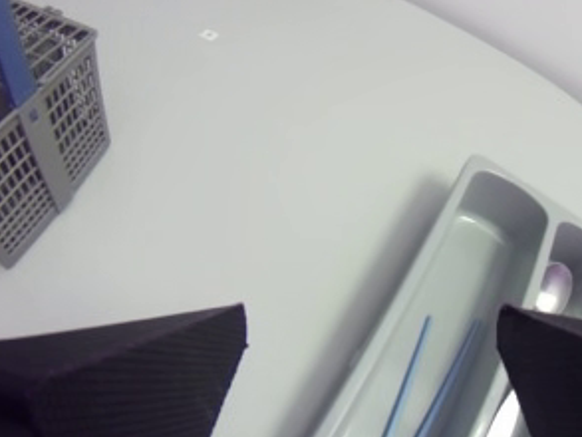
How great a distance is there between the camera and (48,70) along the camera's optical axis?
0.833ft

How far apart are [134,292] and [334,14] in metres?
0.415

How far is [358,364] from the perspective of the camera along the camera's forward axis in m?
0.255

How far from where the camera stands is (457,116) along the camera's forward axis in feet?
1.511

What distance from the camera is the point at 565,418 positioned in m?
0.065

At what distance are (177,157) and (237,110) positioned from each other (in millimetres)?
78

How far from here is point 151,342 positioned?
0.231ft

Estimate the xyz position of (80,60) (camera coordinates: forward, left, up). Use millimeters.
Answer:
(272, 148, 103)

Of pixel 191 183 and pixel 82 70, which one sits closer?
pixel 82 70

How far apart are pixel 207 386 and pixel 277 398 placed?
0.212 metres

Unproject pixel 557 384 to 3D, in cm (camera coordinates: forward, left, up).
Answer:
(6.9, -4.8, -3.2)

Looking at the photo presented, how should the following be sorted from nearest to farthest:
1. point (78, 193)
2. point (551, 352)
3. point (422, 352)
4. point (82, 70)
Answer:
point (551, 352) < point (82, 70) < point (422, 352) < point (78, 193)

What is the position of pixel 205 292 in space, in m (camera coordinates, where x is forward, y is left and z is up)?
(0.319, 0.062, -0.053)

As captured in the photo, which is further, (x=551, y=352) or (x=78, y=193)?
(x=78, y=193)

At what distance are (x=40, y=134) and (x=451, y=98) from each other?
417 millimetres

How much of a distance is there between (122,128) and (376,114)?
9.79 inches

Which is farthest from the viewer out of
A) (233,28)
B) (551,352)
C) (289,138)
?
(233,28)

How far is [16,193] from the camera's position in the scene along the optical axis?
274 millimetres

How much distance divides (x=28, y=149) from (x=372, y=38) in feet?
1.346

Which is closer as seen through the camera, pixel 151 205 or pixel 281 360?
pixel 281 360

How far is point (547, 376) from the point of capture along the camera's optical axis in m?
0.074

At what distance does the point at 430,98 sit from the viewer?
468 millimetres

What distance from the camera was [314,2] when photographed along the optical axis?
1.776 ft
